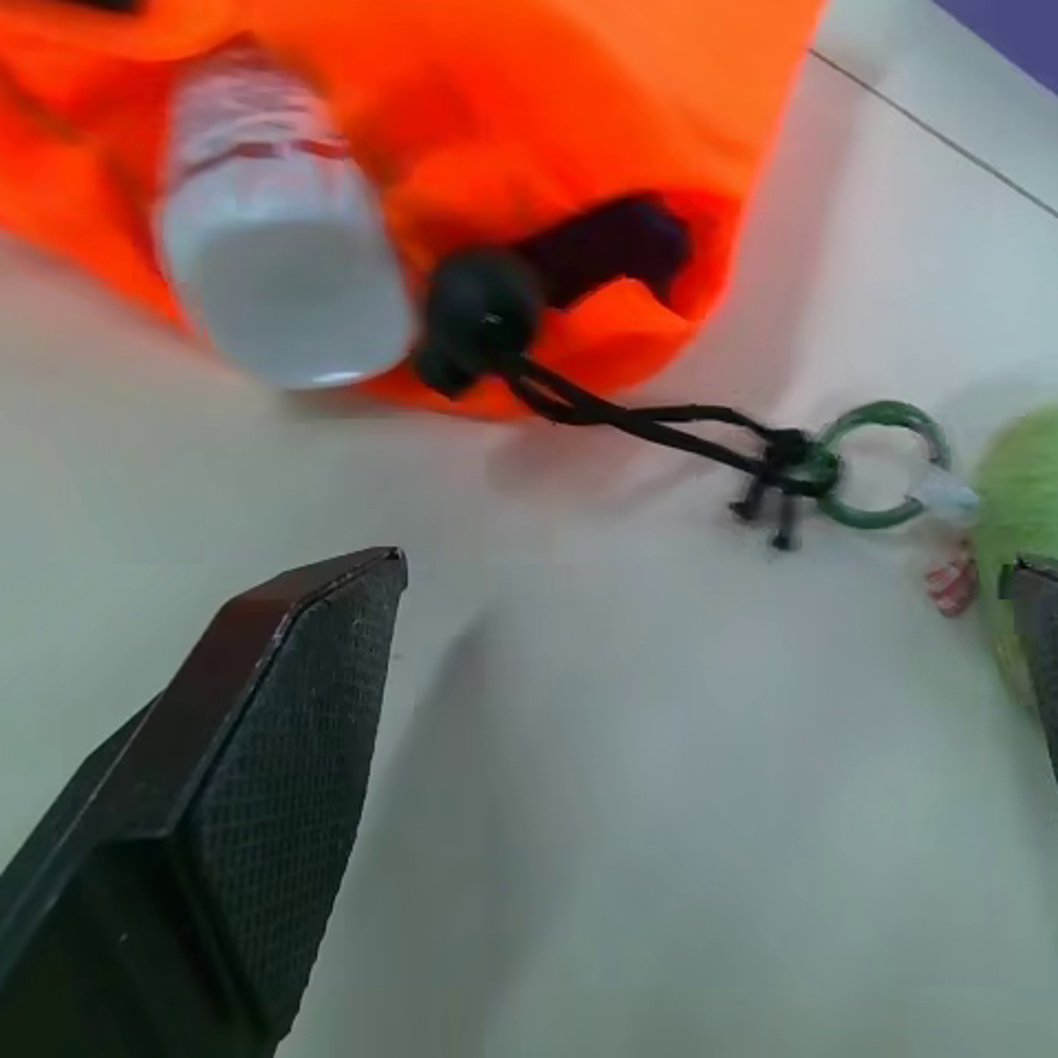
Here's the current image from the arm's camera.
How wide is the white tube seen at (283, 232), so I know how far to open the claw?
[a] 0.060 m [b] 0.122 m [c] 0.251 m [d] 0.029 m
d
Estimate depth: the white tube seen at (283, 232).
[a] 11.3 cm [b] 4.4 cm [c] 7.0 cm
a
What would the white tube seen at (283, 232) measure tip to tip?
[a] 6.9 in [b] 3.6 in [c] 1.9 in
c
